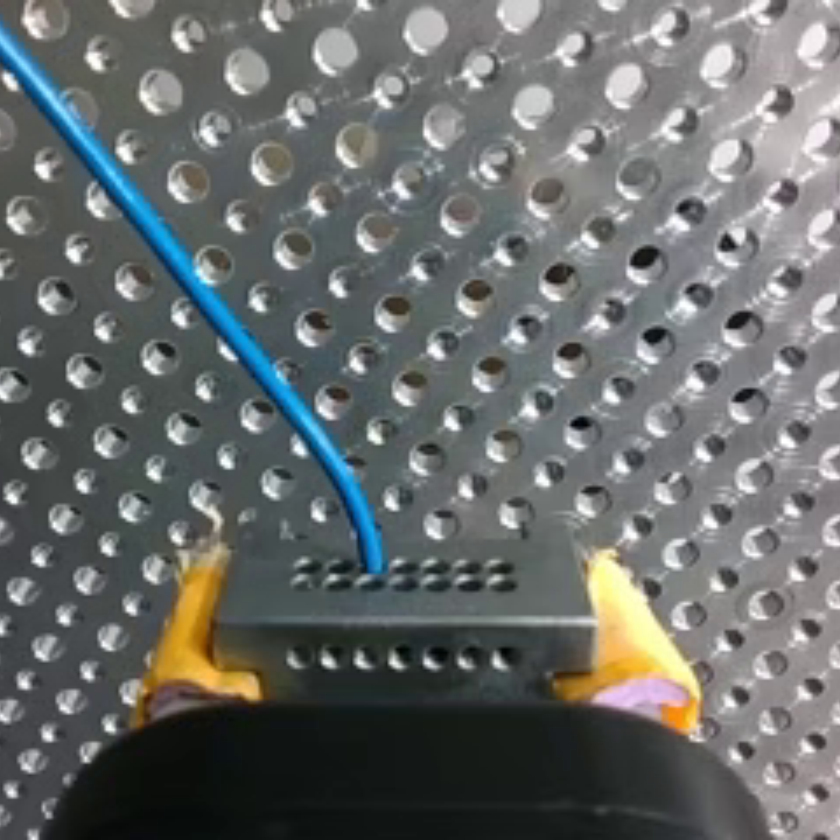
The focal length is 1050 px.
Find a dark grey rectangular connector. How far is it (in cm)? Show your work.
Position in the image: (456, 628)
Edges: (218, 614), (593, 614)
Size in the image = 593 - 218 = 375 px
Real size: about 4.0 cm
Depth = focal length * real size / size in the image = 1050 * 4.0 / 375 = 11.2 cm
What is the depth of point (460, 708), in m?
0.085
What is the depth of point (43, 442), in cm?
28.0
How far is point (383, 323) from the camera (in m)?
0.257
